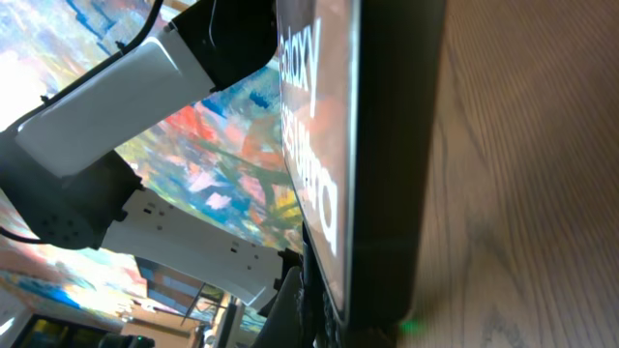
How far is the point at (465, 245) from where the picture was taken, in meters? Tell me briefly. The point at (465, 245) has a depth from the camera of 0.342 m.
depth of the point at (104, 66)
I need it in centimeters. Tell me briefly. The camera sees the point at (104, 66) at a depth of 25.6 cm.
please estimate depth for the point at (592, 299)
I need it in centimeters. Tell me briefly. The range from the camera to the point at (592, 299) is 21.8 cm.
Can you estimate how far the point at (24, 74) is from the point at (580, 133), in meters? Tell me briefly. The distance of the point at (580, 133) from the point at (24, 74) is about 1.343 m.
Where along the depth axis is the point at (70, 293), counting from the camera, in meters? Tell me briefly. The distance between the lens and the point at (70, 293) is 3.267 m.
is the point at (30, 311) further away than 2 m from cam Yep.
